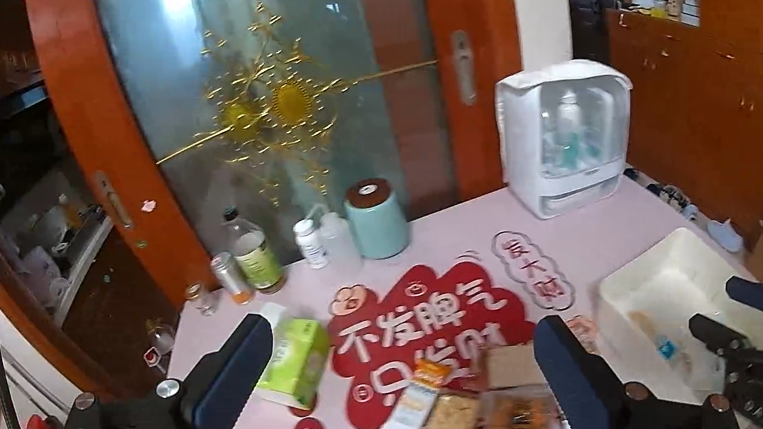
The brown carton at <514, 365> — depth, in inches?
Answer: 16.1 inches
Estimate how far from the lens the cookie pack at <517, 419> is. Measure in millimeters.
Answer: 344 millimeters
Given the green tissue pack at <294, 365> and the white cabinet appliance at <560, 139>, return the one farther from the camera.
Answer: The white cabinet appliance
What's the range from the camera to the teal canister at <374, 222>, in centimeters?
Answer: 63.2 centimeters
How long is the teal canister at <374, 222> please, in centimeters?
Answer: 16.2 centimeters
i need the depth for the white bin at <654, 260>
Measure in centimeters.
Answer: 45.3 centimeters
